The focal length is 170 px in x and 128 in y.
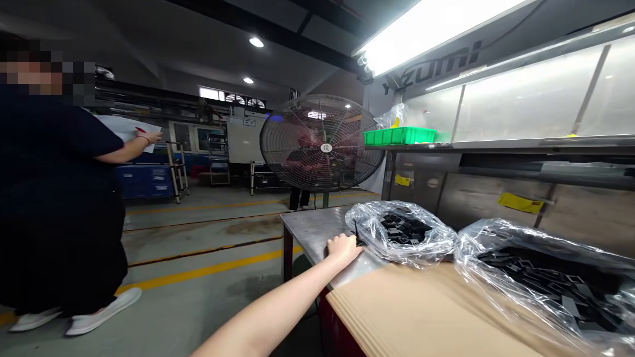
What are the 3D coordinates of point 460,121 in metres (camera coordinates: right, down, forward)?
(0.492, -0.263, 0.527)

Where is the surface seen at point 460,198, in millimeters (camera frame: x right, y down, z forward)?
(516, 94, 541)

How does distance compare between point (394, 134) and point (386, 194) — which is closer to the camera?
point (394, 134)

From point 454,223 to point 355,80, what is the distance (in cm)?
540.0

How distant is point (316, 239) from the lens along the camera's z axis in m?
0.50

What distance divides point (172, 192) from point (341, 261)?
12.948 feet

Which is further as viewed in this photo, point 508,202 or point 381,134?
point 381,134

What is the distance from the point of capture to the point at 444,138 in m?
0.59

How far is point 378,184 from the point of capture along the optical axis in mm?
1057

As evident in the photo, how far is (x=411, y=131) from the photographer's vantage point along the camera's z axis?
1.794 ft

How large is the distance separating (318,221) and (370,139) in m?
0.48

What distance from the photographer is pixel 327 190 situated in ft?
3.80

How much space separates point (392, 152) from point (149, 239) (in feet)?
8.95

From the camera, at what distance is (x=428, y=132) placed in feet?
1.90

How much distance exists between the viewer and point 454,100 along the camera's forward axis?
542 millimetres

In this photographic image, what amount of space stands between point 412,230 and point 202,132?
21.071 feet

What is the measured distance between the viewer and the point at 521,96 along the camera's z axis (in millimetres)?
390

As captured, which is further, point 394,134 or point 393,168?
point 393,168

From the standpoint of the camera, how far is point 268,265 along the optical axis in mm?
1440

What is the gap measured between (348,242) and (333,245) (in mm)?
35

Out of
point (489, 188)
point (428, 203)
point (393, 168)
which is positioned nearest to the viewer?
point (489, 188)

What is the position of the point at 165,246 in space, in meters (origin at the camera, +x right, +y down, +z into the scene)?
(-1.456, 0.886, 1.932)

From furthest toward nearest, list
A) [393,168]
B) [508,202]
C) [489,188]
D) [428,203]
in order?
[393,168], [428,203], [489,188], [508,202]
